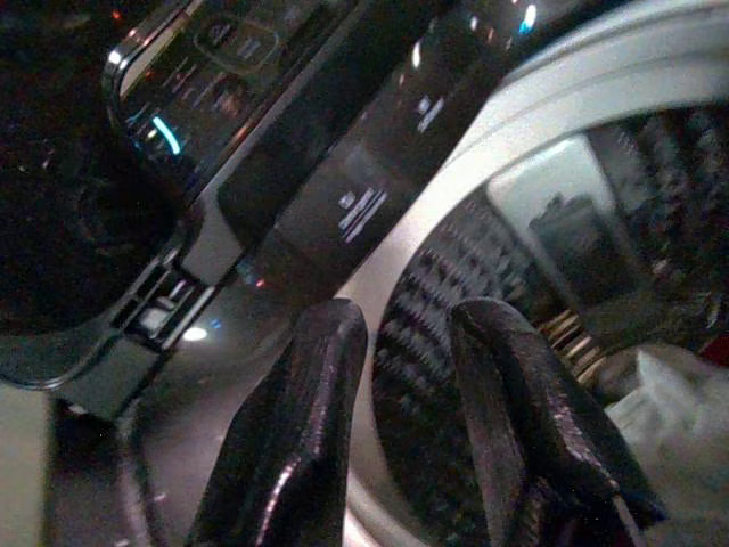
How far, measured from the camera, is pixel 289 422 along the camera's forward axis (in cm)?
6.3

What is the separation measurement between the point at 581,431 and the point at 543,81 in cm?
36.1

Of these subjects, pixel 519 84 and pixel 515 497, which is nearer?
pixel 515 497

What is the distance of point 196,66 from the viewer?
0.883 feet

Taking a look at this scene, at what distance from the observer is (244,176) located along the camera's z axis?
28.4cm

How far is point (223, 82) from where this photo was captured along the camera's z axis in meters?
0.274

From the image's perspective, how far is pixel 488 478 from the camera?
78 millimetres

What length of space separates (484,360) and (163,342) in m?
0.251

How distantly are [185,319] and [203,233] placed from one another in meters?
0.055

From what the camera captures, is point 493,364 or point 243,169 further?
point 243,169

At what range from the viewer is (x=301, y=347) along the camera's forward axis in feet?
0.256

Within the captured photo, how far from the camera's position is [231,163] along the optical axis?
279mm

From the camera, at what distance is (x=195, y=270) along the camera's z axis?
0.285 metres

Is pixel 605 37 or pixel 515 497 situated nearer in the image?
pixel 515 497

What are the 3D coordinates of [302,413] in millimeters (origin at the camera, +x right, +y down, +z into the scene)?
(-9, 19, 64)

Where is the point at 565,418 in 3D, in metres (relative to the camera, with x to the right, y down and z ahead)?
(0.026, 0.019, 0.061)

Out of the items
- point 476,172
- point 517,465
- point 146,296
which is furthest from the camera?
point 476,172

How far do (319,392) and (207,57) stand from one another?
26.4cm

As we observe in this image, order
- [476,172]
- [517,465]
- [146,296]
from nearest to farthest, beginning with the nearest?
[517,465] → [146,296] → [476,172]

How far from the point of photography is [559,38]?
34.2cm

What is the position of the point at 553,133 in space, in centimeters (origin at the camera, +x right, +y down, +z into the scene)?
(15.4, -11.6, 38.6)

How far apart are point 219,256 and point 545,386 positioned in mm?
256
